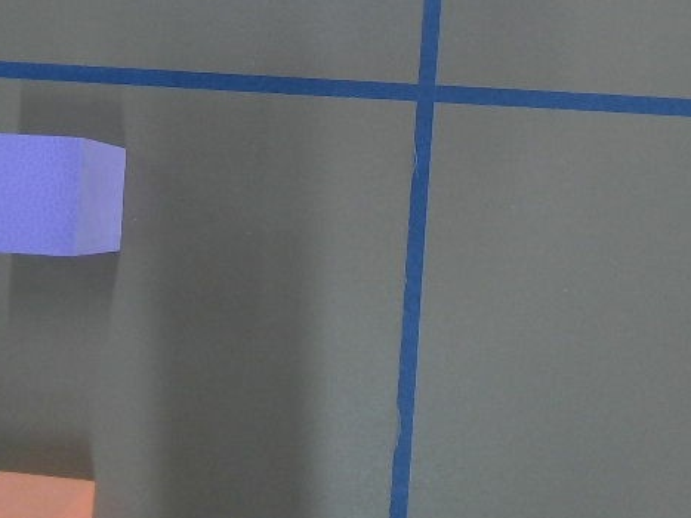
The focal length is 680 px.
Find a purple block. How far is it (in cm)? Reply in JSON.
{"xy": [42, 194], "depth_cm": 34.7}
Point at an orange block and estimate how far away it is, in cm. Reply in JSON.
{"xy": [12, 505], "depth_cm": 36.5}
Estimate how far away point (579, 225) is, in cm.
39.2
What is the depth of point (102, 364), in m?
0.40
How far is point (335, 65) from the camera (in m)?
0.40
